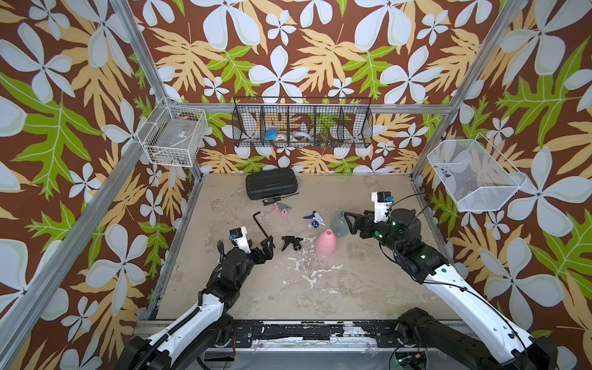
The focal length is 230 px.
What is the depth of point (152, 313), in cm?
82.0
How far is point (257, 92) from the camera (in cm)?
92.1
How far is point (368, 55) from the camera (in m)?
0.813
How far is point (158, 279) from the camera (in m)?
0.920
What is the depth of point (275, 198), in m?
1.113
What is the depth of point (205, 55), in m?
0.808
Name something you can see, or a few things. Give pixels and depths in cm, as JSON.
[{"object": "pink grey spray nozzle", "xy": [284, 208], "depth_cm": 106.8}, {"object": "white tape roll", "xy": [302, 136], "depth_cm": 100.6}, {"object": "black yellow screwdriver", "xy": [271, 200], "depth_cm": 109.7}, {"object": "black plastic tool case", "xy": [274, 182], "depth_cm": 111.4}, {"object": "blue tape roll", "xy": [271, 134], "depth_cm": 96.9}]
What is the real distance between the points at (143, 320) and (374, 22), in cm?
130.4
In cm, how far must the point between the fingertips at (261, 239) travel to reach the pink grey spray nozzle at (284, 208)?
25.7
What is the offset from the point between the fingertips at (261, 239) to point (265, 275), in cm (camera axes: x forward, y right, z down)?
6.3, 0.4, 15.8
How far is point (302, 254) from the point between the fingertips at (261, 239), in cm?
20.3
